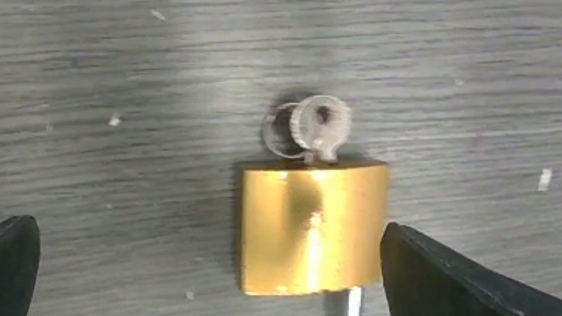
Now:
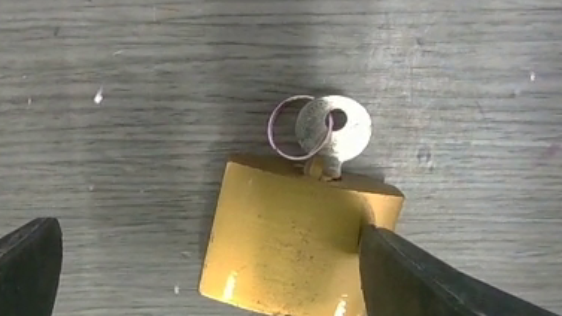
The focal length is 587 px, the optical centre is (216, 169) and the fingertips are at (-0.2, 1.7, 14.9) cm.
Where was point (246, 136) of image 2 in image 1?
[245, 146]
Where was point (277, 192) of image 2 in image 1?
[290, 184]
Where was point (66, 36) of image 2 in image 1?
[84, 66]
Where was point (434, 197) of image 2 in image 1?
[398, 185]
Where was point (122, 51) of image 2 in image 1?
[136, 77]
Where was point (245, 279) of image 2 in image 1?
[277, 266]
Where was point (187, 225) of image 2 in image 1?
[196, 233]
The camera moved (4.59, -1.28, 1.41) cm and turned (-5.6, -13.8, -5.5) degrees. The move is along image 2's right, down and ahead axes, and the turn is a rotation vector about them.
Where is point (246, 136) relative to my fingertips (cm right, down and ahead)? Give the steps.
Match in image 1: (245, 146)
Lens distortion: small
Without the rotation = (245, 146) rotated by (5.6, 13.8, 5.5) degrees = (397, 96)
Shift in x = 397 - 246 = 151 px
Pixels from centre = 397 - 216 = 181 px
Depth = (focal length × move right - pixels from centre × move ahead) / shift = (587 × 4.59 - 181 × 1.41) / 151 = (2694.33 - 255.21) / 151 = 2439.12 / 151 = 16.2 cm
Right of the camera = (x - centre x) × depth / focal length = (246 - 216) × 16.2 / 587 = 0.8 cm
Down from the camera = (y - centre y) × depth / focal length = (136 - 169) × 16.2 / 587 = -0.9 cm
Offset = (right, down, depth) - fingertips = (0.8, -0.9, 16.2) - (-0.2, 1.7, 14.9) = (1.0, -2.6, 1.3) cm
Is that point where the fingertips would close? no
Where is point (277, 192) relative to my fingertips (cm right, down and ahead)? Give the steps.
Match in image 1: (290, 184)
Lens distortion: small
Without the rotation = (290, 184) rotated by (5.6, 13.8, 5.5) degrees = (442, 140)
Shift in x = 442 - 277 = 165 px
Pixels from centre = 442 - 216 = 226 px
Depth = (focal length × move right - pixels from centre × move ahead) / shift = (587 × 4.59 - 226 × 1.41) / 165 = (2694.33 - 318.66) / 165 = 2375.67 / 165 = 14.4 cm
Right of the camera = (x - centre x) × depth / focal length = (277 - 216) × 14.4 / 587 = 1.5 cm
Down from the camera = (y - centre y) × depth / focal length = (192 - 169) × 14.4 / 587 = 0.6 cm
Offset = (right, down, depth) - fingertips = (1.5, 0.6, 14.4) - (-0.2, 1.7, 14.9) = (1.7, -1.1, -0.5) cm
Is that point where the fingertips would close? maybe
